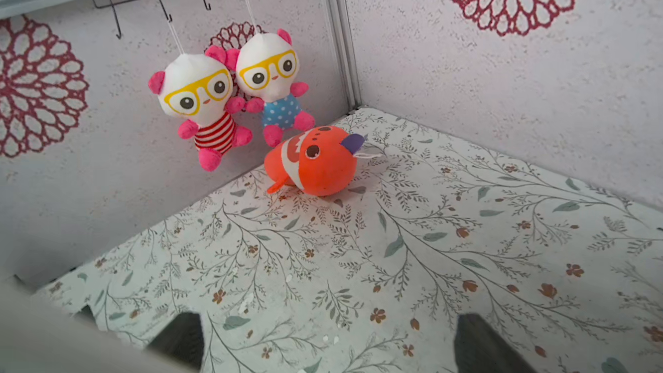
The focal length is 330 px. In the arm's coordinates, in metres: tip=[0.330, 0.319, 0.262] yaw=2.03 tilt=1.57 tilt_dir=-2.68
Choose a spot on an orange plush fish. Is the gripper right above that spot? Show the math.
Orange plush fish: at (314, 162)
Going straight down, the gripper lands: below the picture
Offset right in the picture ~ -0.060 m
Offset up in the picture ~ 0.364 m
Picture right, in the arm's axes = (cos(yaw), sin(yaw)) = (cos(2.03), sin(2.03)) = (-0.443, 0.896)
Picture up, in the arm's axes = (-sin(yaw), cos(yaw)) = (-0.896, -0.443)
Move = offset right * picture right + offset up * picture up = -0.060 * (-0.443, 0.896) + 0.364 * (-0.896, -0.443) = (-0.300, -0.215) m
New position = tip + move = (0.330, 0.319) + (-0.300, -0.215) = (0.030, 0.104) m
Distance to move = sqrt((-0.300)**2 + (-0.215)**2) = 0.369 m
Lined up (within 0.02 m)? 0.369 >= 0.02, so no
